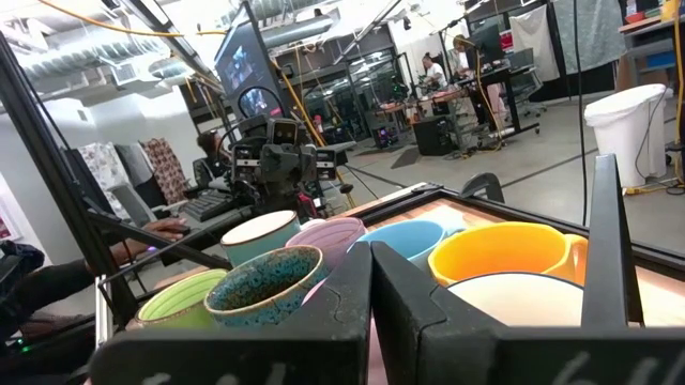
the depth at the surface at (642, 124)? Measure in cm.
213.7
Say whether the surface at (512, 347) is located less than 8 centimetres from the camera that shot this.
Yes
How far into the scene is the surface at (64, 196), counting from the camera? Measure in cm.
64.8
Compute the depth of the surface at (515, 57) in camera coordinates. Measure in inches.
179.2
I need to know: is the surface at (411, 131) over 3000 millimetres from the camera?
Yes
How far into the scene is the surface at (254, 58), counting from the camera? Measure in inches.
43.9
